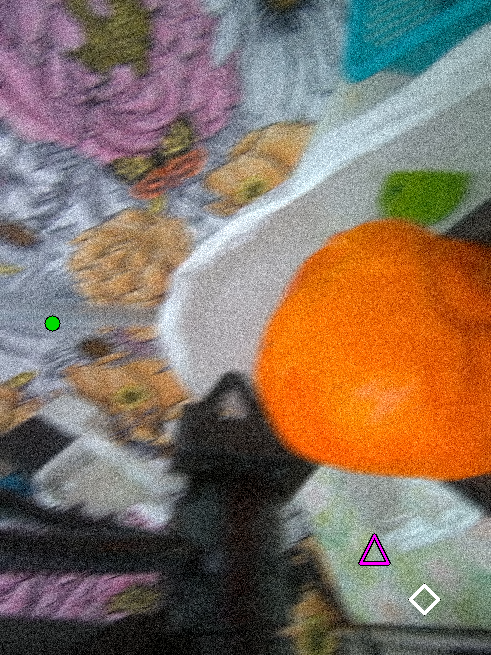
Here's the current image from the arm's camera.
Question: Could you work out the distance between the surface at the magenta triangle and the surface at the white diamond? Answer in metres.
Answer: Roughly 0.074 m in a straight line.

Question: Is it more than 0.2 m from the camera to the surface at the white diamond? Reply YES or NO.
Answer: YES.

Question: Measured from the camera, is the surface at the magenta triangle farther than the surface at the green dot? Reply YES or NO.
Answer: NO.

